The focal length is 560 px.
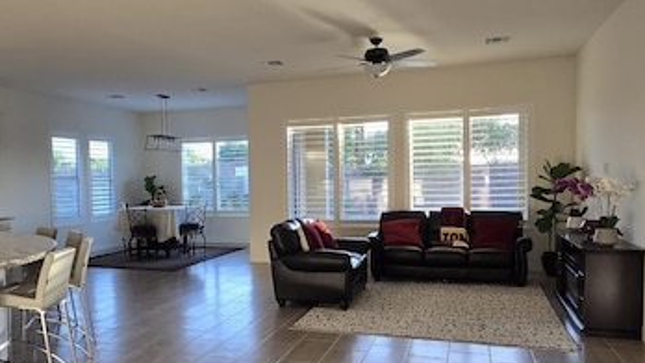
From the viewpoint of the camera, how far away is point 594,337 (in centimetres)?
489

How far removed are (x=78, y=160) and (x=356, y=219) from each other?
210 inches

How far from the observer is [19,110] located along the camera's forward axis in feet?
28.5

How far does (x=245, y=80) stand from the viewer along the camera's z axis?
8781mm

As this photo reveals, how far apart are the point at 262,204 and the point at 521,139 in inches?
155

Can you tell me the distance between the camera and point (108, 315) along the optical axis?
5.53m

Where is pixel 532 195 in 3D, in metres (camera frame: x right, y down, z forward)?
(2.61, 0.19, 7.38)

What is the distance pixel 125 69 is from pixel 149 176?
468cm

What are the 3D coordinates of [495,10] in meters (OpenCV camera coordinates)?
(1.63, -1.63, 5.70)

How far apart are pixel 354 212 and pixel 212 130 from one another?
174 inches

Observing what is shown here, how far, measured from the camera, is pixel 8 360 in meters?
4.01

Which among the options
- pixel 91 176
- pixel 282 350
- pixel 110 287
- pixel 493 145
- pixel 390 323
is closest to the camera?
pixel 282 350

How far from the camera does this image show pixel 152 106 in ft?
36.9

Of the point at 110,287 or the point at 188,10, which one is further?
the point at 110,287

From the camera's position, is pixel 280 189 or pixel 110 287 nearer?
pixel 110 287

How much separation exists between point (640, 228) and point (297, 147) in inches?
204

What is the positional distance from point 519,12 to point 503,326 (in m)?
3.04

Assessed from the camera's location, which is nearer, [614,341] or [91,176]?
[614,341]

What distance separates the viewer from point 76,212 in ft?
32.7

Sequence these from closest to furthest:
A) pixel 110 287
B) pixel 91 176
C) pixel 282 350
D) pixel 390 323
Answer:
pixel 282 350, pixel 390 323, pixel 110 287, pixel 91 176

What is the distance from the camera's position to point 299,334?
4.95 meters

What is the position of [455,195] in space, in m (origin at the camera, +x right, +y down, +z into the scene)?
(1.88, 0.22, 8.35)

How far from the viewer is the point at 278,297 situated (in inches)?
235
